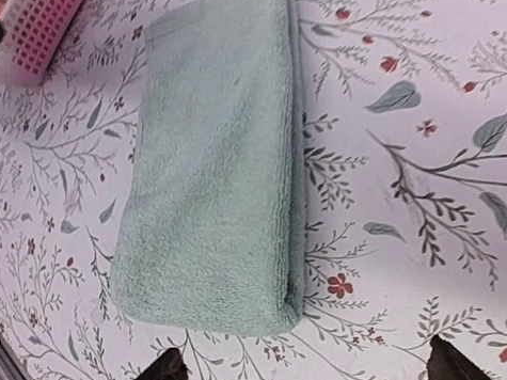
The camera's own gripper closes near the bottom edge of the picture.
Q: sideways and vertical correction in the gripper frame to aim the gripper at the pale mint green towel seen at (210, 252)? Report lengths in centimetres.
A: 5.6 centimetres left and 4.0 centimetres down.
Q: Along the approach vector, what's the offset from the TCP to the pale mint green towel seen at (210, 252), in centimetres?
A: 10.8 centimetres.
